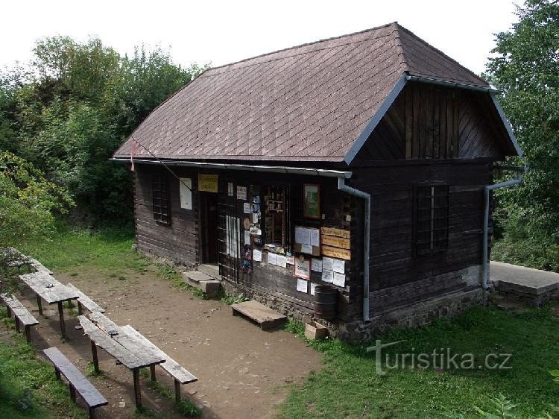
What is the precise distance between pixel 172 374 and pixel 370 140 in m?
4.95

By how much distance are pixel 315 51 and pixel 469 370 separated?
26.4 feet

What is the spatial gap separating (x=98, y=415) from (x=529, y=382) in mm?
6380

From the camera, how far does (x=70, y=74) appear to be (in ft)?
95.7

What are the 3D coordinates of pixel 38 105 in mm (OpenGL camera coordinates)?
(-11570, 4989, -23297)

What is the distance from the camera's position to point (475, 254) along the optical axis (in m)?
10.9

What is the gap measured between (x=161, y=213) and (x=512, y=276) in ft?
31.6

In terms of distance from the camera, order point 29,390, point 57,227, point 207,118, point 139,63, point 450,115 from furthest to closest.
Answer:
point 139,63, point 57,227, point 207,118, point 450,115, point 29,390

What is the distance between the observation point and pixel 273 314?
9656mm

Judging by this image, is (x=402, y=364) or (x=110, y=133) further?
(x=110, y=133)

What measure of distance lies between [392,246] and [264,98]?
16.1ft

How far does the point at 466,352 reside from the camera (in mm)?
8641

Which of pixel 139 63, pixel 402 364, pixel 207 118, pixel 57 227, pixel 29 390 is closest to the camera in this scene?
pixel 29 390

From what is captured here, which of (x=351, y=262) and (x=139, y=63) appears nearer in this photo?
(x=351, y=262)

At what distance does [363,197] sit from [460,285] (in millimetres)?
3853

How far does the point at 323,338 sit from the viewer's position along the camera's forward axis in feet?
28.9

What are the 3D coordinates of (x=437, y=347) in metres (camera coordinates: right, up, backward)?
(2.84, -2.49, -8.75)

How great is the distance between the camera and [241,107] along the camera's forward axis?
478 inches

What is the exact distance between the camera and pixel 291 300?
31.3 feet

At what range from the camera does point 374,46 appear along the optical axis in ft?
33.5

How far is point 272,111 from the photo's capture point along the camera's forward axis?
10727 mm

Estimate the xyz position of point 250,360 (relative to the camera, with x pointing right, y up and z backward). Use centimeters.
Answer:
(-49, -254, -816)
